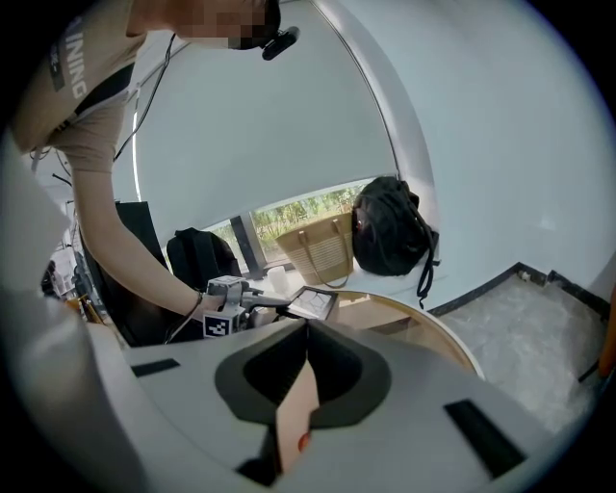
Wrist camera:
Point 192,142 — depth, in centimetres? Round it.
approximately 61 cm
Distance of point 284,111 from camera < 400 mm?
no
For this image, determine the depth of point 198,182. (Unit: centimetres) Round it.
approximately 67 cm
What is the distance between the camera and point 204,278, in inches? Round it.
approximately 20 in
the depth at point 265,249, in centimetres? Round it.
approximately 99 cm
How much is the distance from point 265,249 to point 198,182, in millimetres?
approximately 596 mm
